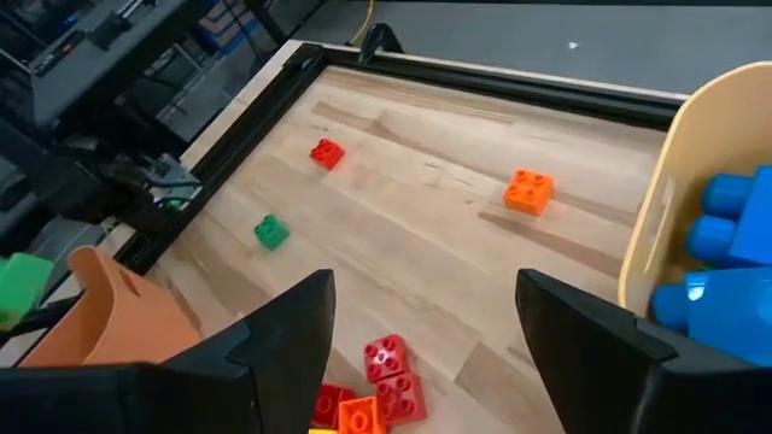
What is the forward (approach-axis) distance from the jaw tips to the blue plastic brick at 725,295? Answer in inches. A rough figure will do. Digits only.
3
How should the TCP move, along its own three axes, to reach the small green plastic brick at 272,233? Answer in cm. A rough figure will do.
left: 16 / down: 13 / forward: 33
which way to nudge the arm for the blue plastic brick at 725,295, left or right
right
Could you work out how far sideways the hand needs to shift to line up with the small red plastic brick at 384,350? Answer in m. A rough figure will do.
left: 0.02
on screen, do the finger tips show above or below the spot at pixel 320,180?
below
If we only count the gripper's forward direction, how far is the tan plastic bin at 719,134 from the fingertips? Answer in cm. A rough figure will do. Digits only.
13
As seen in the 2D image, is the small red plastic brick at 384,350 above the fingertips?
no
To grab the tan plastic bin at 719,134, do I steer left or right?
right
